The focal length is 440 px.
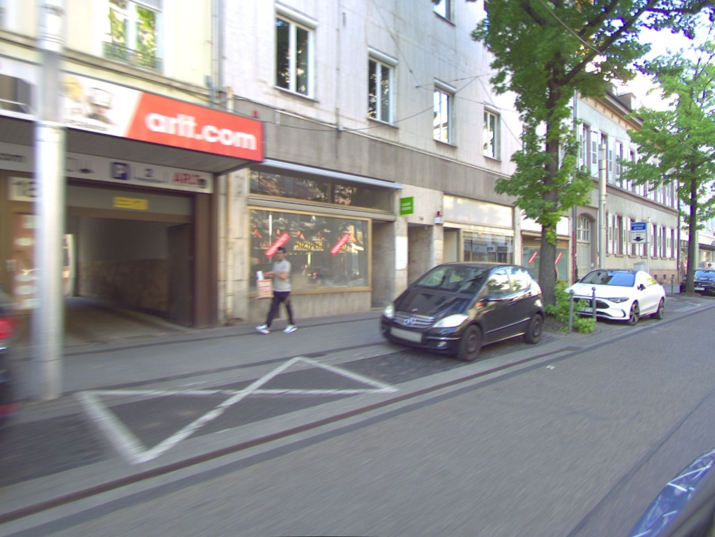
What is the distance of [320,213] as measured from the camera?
11673 millimetres

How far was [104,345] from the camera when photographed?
23.8 feet

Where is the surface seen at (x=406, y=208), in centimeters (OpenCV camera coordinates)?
(151, -178, 1379)

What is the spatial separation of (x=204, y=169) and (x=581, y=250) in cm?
2250

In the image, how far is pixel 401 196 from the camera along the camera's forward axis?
548 inches

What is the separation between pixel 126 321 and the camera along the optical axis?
9958 millimetres

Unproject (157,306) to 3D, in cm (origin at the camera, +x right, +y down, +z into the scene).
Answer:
(-520, 95, 1117)

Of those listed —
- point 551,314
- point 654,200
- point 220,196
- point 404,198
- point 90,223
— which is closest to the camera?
point 220,196

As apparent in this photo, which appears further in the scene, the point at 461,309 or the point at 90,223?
the point at 90,223

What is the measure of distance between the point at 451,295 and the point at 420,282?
3.85 feet

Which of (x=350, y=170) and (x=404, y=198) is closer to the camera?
(x=350, y=170)

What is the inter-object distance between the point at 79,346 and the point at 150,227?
5.09m

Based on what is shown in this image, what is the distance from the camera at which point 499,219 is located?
1838 centimetres

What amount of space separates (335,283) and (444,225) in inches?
203

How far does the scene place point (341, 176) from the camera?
11.8 meters

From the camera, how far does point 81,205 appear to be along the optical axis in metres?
7.82

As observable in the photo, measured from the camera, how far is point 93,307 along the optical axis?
42.1 feet

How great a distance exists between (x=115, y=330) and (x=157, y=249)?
291cm

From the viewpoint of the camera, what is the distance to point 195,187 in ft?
29.7

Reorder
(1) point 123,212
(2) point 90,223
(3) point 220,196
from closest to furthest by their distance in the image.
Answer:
(1) point 123,212
(3) point 220,196
(2) point 90,223

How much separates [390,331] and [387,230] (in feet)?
20.8

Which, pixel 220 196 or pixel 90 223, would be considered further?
pixel 90 223

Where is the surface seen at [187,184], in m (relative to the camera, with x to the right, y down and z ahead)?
(-3.50, -1.68, 8.92)
